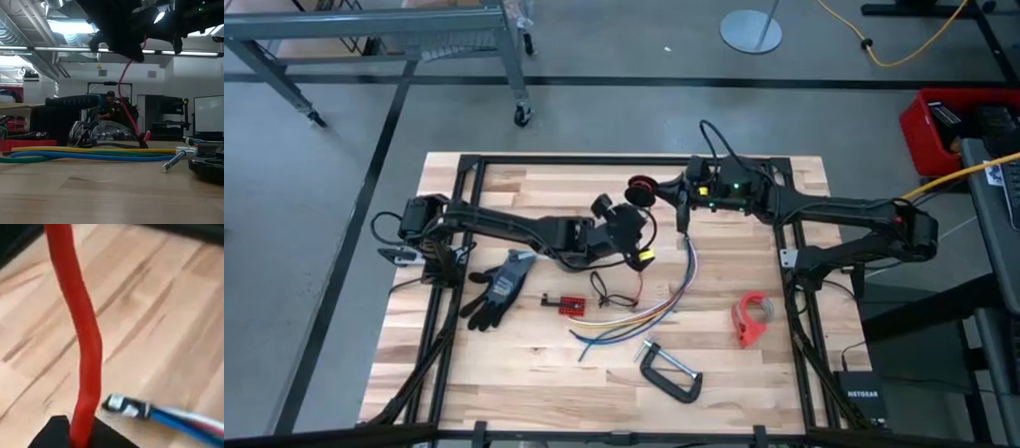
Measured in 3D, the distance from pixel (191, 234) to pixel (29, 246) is 19.7 cm.
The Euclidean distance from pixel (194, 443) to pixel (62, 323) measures 17.5 cm.
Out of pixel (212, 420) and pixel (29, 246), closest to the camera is pixel (212, 420).
